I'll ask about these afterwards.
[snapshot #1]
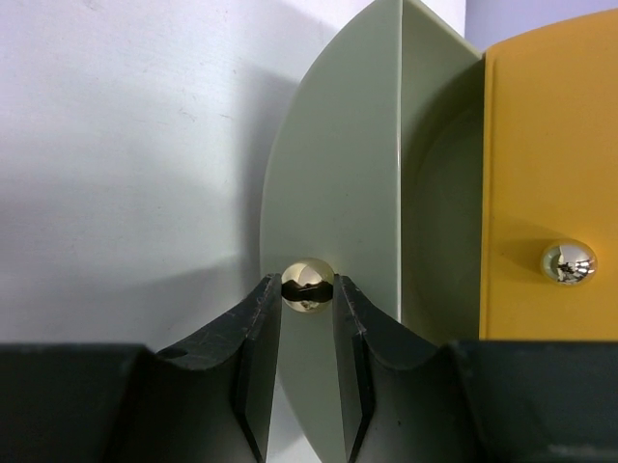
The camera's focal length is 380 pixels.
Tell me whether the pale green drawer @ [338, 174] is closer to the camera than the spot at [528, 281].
yes

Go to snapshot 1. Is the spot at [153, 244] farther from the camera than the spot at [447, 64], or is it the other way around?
the spot at [447, 64]

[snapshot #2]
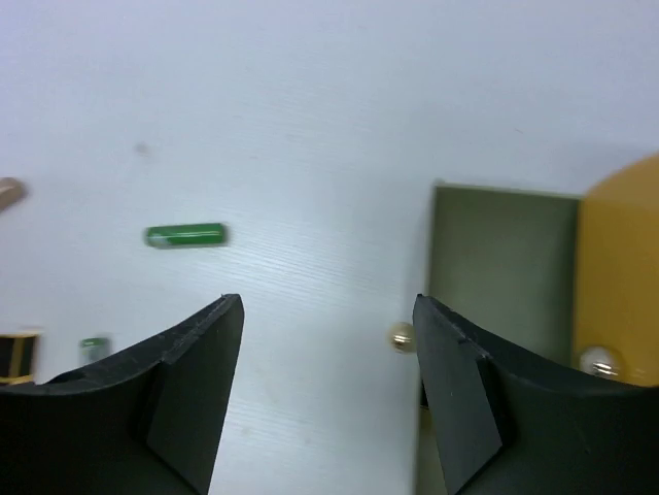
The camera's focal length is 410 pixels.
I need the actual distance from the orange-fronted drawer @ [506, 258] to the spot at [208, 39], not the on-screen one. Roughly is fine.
13 in

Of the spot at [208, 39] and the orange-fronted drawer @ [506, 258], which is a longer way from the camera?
the spot at [208, 39]

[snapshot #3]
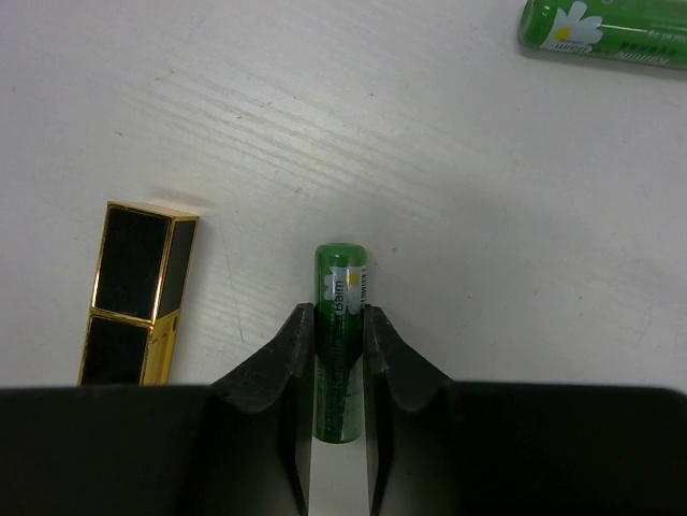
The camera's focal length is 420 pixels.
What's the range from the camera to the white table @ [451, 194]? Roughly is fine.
6 in

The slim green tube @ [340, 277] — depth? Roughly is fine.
5 in

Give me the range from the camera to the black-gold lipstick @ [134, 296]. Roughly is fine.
5 in

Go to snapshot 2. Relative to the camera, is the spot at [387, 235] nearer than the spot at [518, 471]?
no

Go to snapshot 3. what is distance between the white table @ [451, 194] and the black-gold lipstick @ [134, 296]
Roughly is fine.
4 in

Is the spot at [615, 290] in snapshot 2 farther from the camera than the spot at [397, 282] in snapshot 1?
yes

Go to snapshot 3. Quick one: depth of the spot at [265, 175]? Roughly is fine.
6 in

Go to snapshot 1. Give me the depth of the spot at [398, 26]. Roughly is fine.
5 in

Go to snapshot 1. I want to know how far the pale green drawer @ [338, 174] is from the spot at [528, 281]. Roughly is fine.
5 in

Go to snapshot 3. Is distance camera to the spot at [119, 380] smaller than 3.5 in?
no

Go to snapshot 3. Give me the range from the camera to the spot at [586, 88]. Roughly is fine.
6 in

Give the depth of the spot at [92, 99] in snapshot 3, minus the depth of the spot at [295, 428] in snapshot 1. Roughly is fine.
-3 in

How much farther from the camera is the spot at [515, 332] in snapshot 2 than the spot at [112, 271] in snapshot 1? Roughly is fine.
7 in

